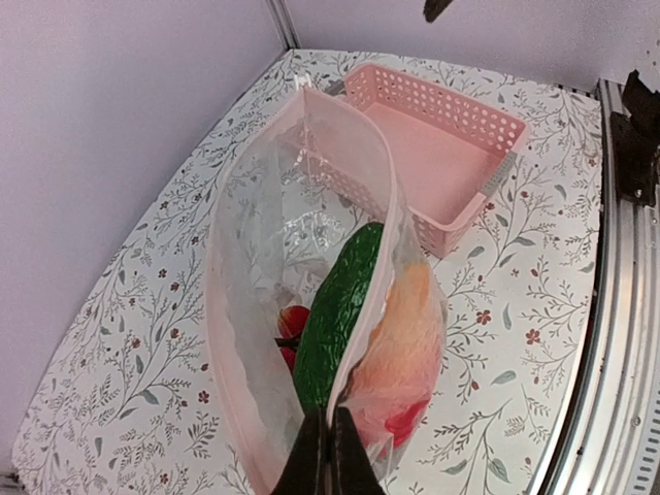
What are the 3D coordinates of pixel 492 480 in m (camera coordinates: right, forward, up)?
(0.168, 0.273, -0.240)

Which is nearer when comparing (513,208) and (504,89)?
(513,208)

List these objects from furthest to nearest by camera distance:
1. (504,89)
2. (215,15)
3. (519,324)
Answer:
(215,15)
(504,89)
(519,324)

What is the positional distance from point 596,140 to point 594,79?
206mm

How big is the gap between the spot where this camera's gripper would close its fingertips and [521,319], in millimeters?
339

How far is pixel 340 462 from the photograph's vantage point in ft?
0.219

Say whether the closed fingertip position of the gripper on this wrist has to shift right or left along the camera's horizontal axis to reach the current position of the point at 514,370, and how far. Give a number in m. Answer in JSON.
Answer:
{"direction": "right", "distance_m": 0.201}

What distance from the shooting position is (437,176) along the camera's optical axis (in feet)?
1.554

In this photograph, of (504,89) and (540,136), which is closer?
(540,136)

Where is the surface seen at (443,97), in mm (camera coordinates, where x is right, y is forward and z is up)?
(170, 462, 212)

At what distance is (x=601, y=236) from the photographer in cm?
38.0

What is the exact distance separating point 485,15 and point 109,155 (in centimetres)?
73.6

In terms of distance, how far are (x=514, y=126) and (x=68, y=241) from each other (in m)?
0.703

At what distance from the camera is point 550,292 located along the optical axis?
13.95 inches

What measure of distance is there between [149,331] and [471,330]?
0.435 m

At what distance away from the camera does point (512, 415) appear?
11.88 inches

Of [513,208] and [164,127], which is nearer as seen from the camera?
[513,208]

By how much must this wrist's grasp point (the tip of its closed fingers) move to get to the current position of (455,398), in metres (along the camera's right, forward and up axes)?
(0.135, 0.235, -0.111)

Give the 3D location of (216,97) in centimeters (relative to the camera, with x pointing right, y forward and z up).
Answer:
(-23.6, 68.1, 31.0)

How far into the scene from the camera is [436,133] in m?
0.515

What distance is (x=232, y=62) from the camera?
2.252ft

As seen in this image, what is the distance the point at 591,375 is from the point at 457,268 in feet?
0.685

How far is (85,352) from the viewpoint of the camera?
0.472 m

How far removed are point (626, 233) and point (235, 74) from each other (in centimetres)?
79.0

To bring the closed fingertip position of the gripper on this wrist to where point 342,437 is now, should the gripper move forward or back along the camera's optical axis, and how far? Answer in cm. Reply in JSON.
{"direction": "back", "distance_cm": 1.8}

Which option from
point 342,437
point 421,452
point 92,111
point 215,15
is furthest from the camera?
point 215,15

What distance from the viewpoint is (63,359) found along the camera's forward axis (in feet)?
1.562
